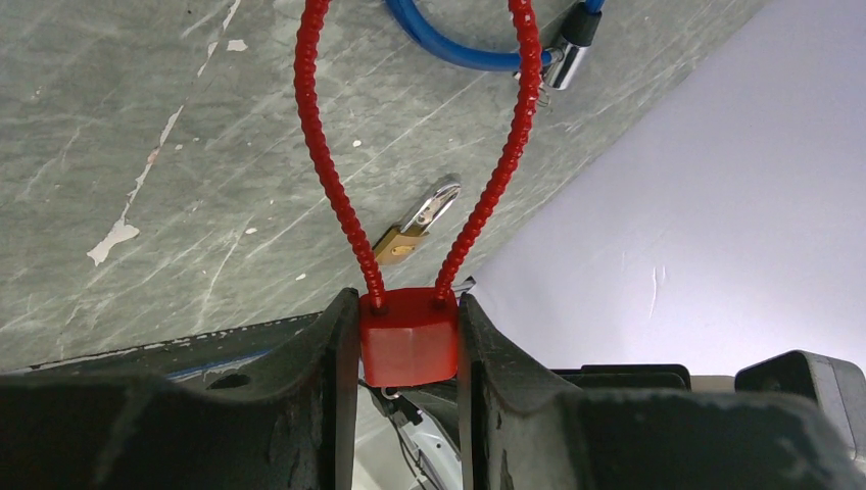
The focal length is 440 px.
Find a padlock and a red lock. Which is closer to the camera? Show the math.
Padlock: pixel (406, 234), depth ≈ 44.5 cm
Red lock: pixel (410, 332), depth ≈ 14.0 cm
Comparison: 14.0 < 44.5
Closer to the camera: red lock
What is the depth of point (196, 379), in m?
0.433
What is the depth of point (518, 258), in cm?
80.7
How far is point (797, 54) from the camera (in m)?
0.600
